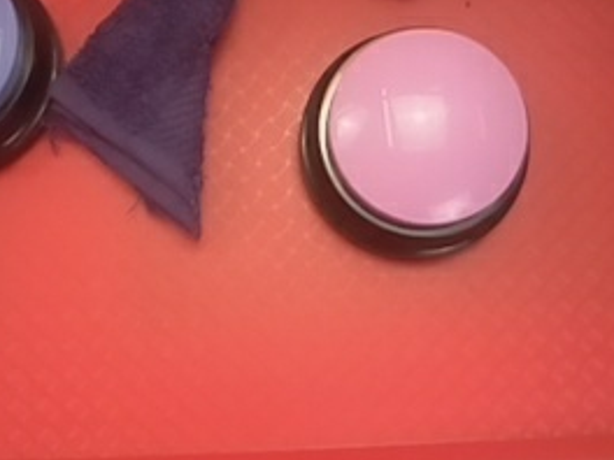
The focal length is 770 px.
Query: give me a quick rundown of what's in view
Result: A round, domed pink button with a black base sits at the upper right on a red-orange textured surface. A dark purple cloth comes in from the top left, with its corner pointing down. Part of another round object, blue with a black rim, is cut off at the left edge.
Query: Depth estimate for the dark purple-navy rag located at 154,80, please. [inches] Just the number.
Result: 11.7
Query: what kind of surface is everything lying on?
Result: a red-orange textured surface
Query: Could you work out the distance between the point located at 261,407 and the spot at 422,437 in inches? Just the number.
Result: 2.5
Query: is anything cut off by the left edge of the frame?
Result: Yes, a round object with a black rim is only partly visible there.
Query: distance camera the pink-domed button located at 419,133
[inches] Just the number.
Result: 11.1
Query: quick q: the point located at 261,407 under 30 inches from the cam? Reply YES or NO.
Result: YES.
